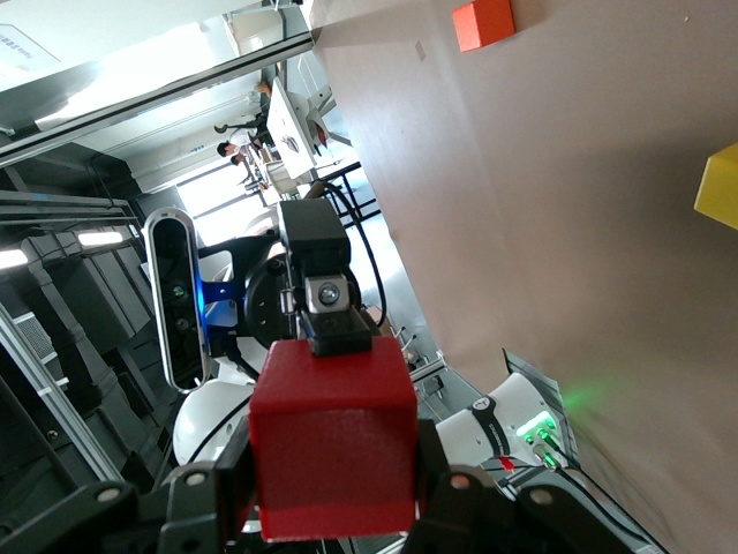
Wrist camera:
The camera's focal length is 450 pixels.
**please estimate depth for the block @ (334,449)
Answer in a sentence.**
The depth is 0.13 metres.

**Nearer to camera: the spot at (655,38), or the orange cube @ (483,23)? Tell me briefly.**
Looks like the spot at (655,38).

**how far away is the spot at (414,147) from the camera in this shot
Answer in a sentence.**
The depth is 0.98 metres.

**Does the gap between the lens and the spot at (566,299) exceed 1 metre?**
No

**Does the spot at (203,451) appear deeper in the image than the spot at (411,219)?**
No

